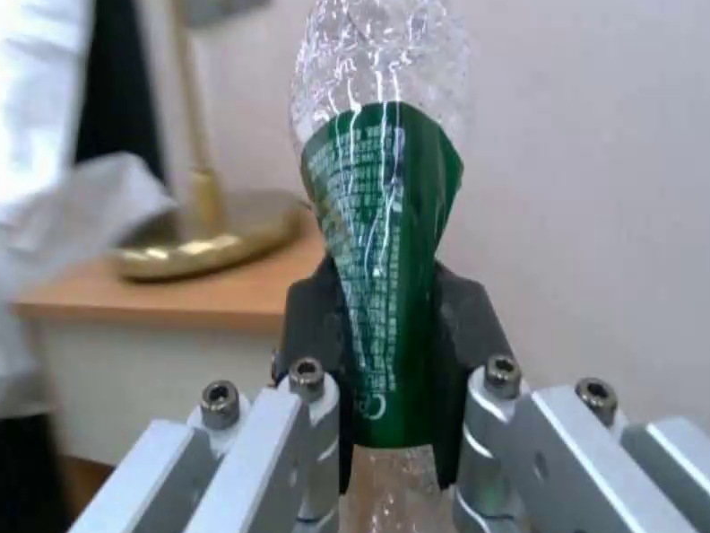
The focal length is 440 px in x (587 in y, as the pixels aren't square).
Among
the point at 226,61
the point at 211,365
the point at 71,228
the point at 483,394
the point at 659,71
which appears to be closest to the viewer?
the point at 483,394

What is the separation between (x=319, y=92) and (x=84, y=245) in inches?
26.54

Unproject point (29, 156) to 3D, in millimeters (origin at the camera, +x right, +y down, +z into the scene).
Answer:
(-470, -119, 605)

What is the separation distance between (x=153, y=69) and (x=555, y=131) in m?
0.70

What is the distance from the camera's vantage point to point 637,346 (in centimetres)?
64.7

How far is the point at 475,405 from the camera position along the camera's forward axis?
88 mm

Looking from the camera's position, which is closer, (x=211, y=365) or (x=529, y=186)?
(x=211, y=365)

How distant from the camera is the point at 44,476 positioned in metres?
0.59

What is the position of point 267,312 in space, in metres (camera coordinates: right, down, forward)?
(-0.070, 0.028, 0.345)

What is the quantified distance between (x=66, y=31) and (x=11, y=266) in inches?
12.07

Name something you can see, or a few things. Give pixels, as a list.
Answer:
- bottle (380, 226)

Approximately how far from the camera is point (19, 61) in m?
0.63

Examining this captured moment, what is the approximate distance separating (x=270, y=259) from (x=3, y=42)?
0.52 meters

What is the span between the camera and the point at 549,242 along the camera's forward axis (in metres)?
0.66

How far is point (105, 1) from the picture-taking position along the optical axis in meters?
0.76

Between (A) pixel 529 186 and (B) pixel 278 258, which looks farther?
(A) pixel 529 186

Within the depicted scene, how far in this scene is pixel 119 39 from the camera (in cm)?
78.0

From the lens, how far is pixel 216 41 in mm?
765
